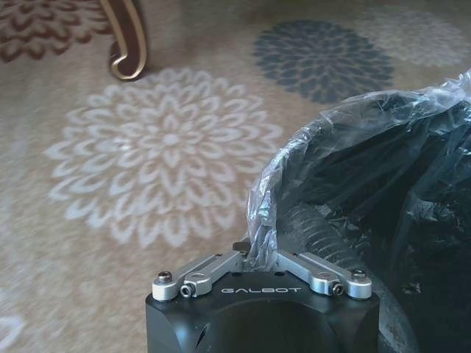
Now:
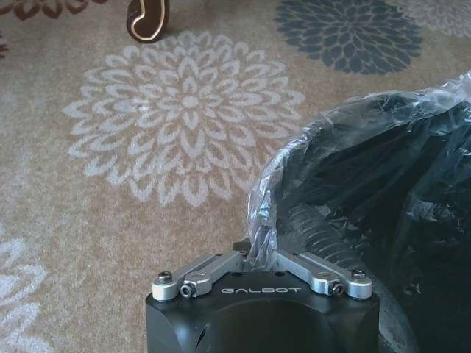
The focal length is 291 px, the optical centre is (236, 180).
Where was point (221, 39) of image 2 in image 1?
[201, 75]
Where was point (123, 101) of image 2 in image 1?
[104, 140]
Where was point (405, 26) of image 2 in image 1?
[377, 57]
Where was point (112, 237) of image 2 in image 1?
[93, 282]
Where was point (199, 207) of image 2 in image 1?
[179, 246]
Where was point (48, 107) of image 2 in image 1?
[30, 149]
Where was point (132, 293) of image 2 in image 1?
[113, 341]
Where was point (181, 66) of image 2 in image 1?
[162, 104]
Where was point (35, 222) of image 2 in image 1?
[14, 270]
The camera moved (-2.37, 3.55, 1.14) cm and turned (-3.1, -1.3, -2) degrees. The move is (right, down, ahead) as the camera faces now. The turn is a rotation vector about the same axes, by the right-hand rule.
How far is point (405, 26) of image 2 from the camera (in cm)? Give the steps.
Same point in image 1: (377, 57)
Lens distortion: small
Without the rotation = (377, 57) rotated by (3.1, 1.3, 2) degrees = (394, 42)
Shift in y = 42 - 26 = 16 px
Pixels from centre = 42 - 180 = -138 px
Depth = (focal length * move down - pixels from centre * move ahead) / shift = (291 * 3.55 - (-138) * 1.14) / 16 = (1033.05 - (-157.32)) / 16 = 1190.37 / 16 = 74.4 cm
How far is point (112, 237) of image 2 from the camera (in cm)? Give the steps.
Same point in image 1: (93, 282)
Lens distortion: small
Without the rotation = (93, 282) rotated by (3.1, 1.3, 2) degrees = (100, 259)
Shift in y = 259 - 237 = 22 px
Pixels from centre = 259 - 180 = 79 px
Depth = (focal length * move down - pixels from centre * move ahead) / shift = (291 * 3.55 - 79 * 1.14) / 22 = (1033.05 - 90.06) / 22 = 942.99 / 22 = 42.9 cm
